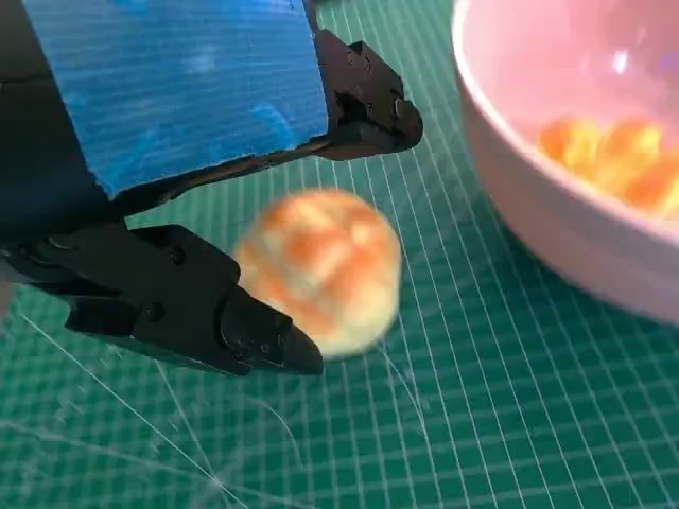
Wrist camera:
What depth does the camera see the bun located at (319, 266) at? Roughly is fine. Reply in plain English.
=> Its depth is about 16 cm.
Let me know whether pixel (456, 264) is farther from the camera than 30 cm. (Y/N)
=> N
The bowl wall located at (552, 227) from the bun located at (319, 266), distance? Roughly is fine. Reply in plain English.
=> Around 8 cm, point to point.
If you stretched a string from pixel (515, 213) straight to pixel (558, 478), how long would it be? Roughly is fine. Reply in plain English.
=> About 10 cm.
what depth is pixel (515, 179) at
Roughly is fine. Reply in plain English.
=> Looks like 13 cm.
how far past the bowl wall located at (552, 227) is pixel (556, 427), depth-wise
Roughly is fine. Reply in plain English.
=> Depth difference is 4 cm.
